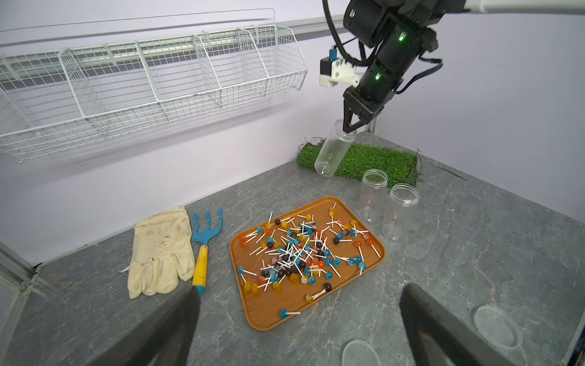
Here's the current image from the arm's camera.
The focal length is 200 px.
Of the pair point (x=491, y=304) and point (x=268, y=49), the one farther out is point (x=268, y=49).
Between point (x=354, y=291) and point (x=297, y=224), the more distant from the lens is point (x=297, y=224).
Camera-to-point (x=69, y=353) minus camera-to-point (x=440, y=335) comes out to 27.8cm.
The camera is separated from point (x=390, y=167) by 61.7cm.
